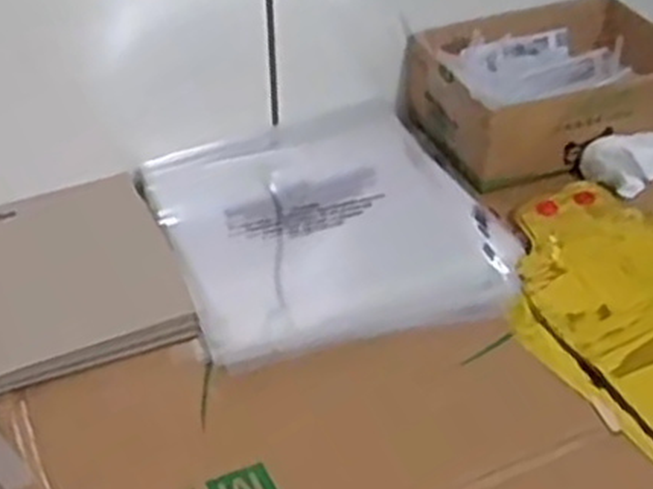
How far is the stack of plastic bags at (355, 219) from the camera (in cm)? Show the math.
Edges: (197, 324), (517, 238)
Real size ~ 22.9 cm
Size in pixels = sqrt((517 - 197)**2 + (324 - 238)**2) = 331 px
Focal length ~ 990 px
Depth = focal length * real size / size in pixels = 990 * 22.9 / 331 = 68.5 cm
